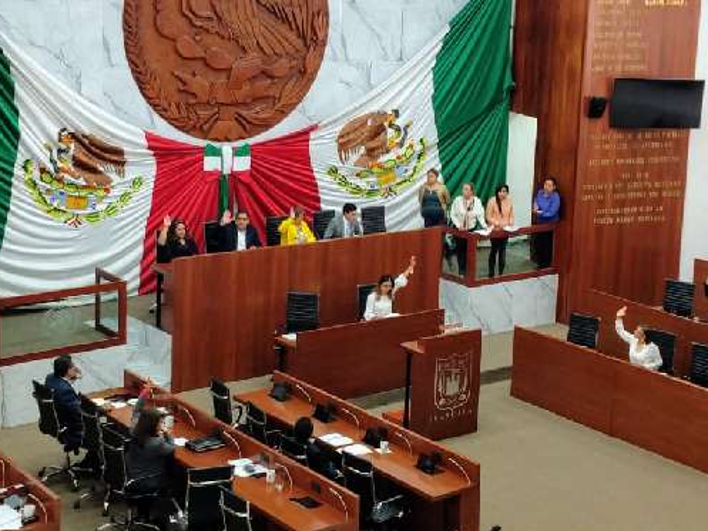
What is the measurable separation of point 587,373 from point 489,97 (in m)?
4.62

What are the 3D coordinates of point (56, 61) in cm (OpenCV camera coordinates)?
(-291, -199, 1341)

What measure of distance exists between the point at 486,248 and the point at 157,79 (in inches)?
166

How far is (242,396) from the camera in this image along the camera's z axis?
11575 mm

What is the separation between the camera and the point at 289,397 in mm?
11603

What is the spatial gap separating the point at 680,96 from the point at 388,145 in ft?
11.3

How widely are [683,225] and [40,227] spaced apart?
7603 millimetres

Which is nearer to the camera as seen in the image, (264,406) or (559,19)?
(264,406)

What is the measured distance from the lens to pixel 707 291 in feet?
47.9

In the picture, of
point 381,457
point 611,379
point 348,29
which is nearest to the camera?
point 381,457

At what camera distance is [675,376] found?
1349cm

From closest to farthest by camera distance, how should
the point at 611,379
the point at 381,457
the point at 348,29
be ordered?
the point at 381,457 → the point at 611,379 → the point at 348,29

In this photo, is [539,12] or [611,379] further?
[539,12]

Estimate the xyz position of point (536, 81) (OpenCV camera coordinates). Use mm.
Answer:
(2150, -2167, 16117)

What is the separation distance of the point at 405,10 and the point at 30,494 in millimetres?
8270

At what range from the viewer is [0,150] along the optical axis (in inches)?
521

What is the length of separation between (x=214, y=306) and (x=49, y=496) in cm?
440

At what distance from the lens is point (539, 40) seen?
630 inches

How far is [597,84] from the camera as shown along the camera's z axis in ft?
51.0

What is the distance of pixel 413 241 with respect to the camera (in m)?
14.5

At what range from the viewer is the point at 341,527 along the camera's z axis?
923cm

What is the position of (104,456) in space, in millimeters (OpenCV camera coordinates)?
(-1882, 1441, 10376)
